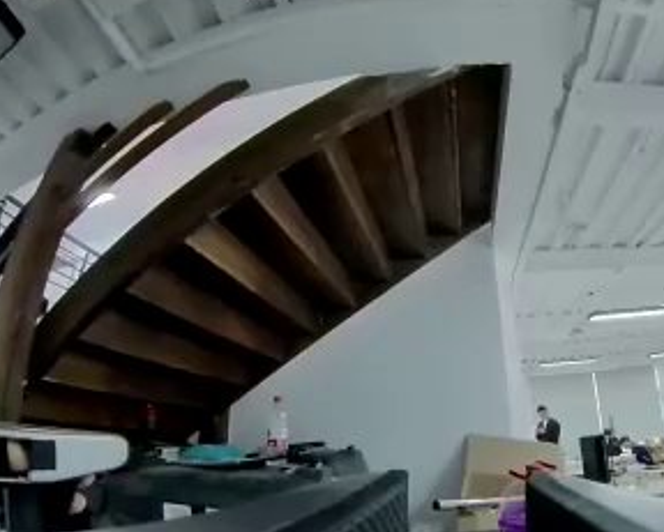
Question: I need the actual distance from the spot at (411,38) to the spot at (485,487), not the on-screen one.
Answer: 76.9 inches

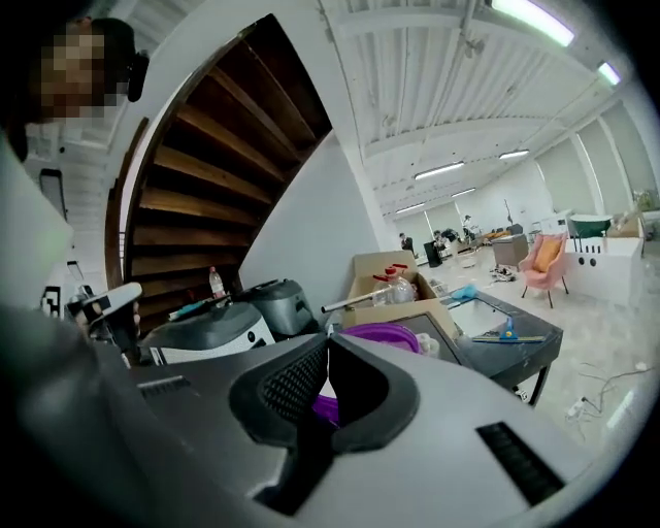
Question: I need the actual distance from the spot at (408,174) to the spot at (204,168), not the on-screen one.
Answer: 147.7 inches

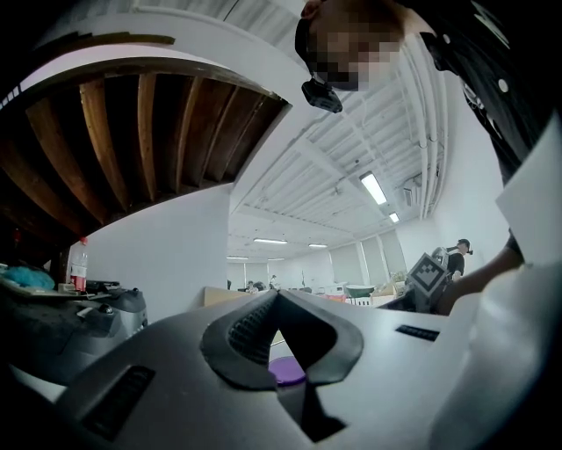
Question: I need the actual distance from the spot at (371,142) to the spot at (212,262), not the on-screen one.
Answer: 97.4 inches

